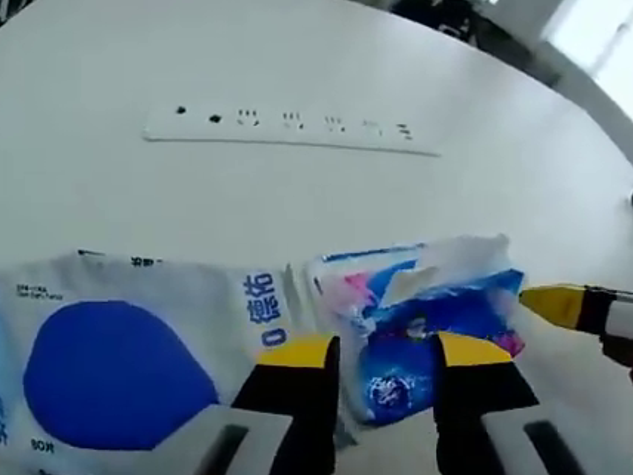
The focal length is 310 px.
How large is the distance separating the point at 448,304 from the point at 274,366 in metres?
0.123

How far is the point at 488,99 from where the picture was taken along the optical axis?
1.619 feet

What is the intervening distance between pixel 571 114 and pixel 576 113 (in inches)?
6.25

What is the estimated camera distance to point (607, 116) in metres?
1.362

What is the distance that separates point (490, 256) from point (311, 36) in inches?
16.24

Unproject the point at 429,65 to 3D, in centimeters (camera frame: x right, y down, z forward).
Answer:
(20.2, -32.0, 49.5)

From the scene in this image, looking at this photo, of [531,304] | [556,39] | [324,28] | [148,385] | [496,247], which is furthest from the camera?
[556,39]

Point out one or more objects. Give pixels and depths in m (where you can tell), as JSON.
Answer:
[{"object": "blue circle", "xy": [108, 375]}, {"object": "white table", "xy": [167, 33], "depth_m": 0.314}, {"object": "blue tissue pack", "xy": [422, 321], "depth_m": 0.172}, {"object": "long white power strip", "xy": [293, 125], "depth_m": 0.271}]

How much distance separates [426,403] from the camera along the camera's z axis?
15.6cm

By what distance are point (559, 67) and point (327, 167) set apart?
2.592 m

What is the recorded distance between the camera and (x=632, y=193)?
0.615 m

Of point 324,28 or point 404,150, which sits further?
point 324,28

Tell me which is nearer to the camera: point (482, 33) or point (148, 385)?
point (148, 385)

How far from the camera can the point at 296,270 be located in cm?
19.3

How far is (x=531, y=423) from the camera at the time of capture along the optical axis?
2.00 inches

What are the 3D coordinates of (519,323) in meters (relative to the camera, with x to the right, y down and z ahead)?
(0.164, 0.076, 0.214)

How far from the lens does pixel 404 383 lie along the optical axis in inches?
6.17

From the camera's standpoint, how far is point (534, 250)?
273 millimetres
